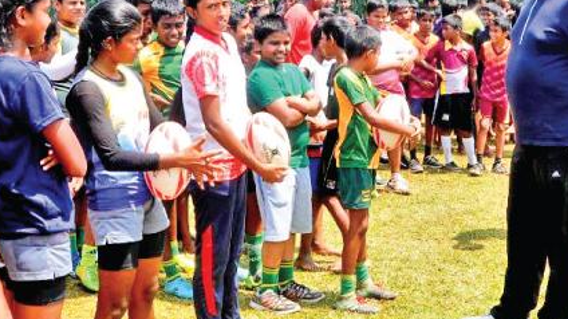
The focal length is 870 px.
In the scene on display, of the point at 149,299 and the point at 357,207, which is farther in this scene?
the point at 357,207

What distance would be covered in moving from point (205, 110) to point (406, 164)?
674cm

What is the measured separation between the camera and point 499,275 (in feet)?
22.2

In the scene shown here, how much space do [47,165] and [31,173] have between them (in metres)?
0.08

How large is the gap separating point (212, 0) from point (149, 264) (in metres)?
1.41

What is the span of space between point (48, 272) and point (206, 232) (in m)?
1.49

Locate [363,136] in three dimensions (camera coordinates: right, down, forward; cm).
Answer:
(53, -16, 591)

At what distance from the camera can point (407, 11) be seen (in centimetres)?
1040

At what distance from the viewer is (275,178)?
187 inches

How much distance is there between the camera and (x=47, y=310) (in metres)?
3.37

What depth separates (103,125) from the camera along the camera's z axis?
390cm

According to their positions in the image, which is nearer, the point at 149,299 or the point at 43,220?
the point at 43,220

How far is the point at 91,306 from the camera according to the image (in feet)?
20.6

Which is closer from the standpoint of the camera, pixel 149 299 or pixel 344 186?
pixel 149 299

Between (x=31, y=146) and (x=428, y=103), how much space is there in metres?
8.31

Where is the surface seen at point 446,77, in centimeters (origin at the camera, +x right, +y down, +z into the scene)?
(195, -98, 1063)

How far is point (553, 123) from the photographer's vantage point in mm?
4968

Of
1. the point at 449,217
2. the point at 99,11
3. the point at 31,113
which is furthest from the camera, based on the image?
the point at 449,217

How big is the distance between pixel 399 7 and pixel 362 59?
4854 millimetres

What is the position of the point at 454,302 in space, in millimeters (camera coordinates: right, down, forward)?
(1208, 1011, 6176)

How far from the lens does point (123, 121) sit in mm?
4136

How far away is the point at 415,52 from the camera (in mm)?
10070

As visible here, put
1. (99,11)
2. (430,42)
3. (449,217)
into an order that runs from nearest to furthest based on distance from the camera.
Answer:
(99,11), (449,217), (430,42)
